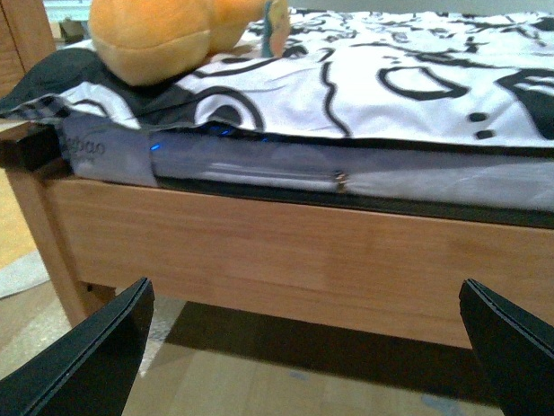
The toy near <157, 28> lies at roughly 0.313 metres from the camera.
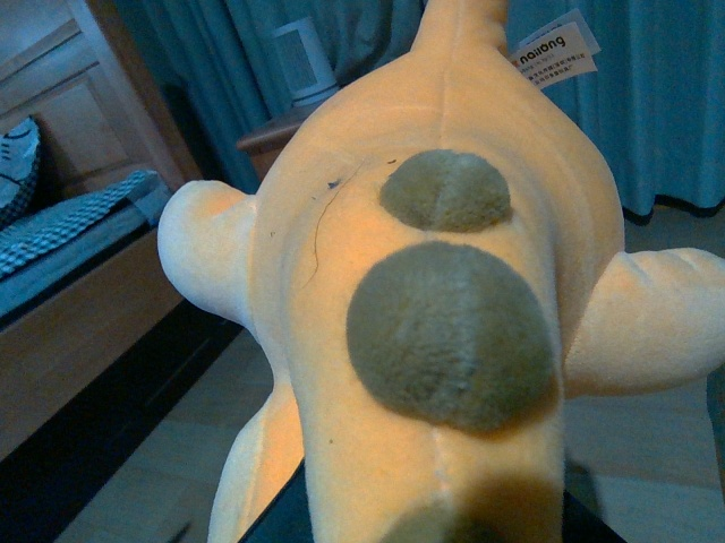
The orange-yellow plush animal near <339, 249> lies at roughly 0.069 metres from the camera.
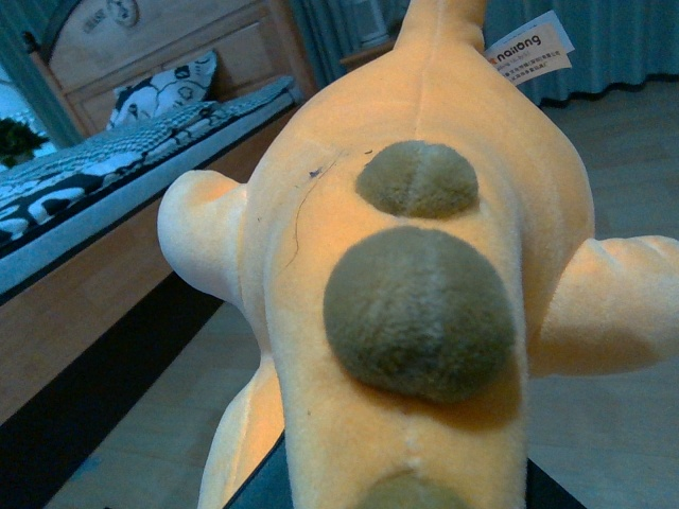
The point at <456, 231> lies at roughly 0.066 metres from the camera.
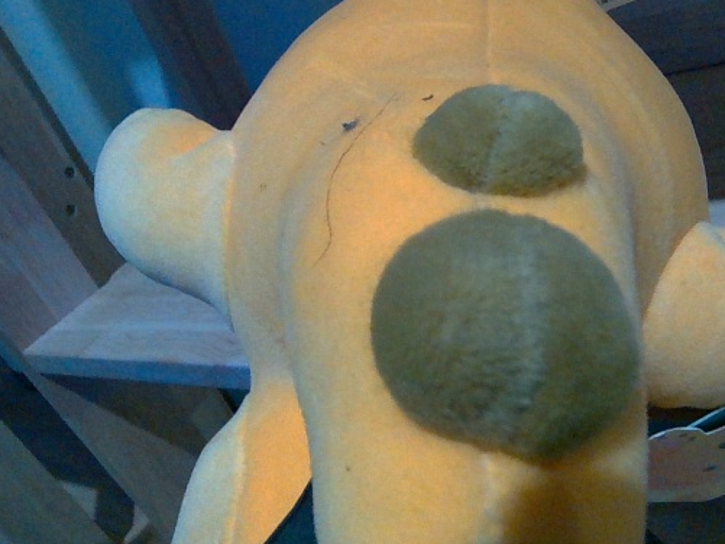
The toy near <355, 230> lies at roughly 0.066 metres from the camera.
